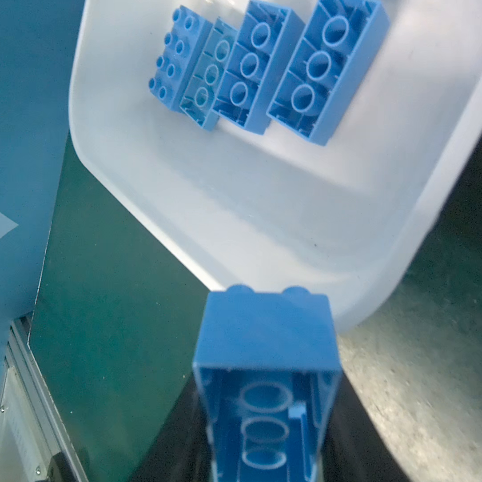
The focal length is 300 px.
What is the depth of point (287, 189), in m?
0.18
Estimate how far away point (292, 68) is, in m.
0.16
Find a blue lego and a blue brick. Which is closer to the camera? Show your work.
Blue lego: at (266, 355), depth ≈ 6.5 cm
Blue brick: at (272, 25), depth ≈ 16.7 cm
Comparison: 6.5 < 16.7
Answer: blue lego
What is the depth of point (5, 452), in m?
0.48
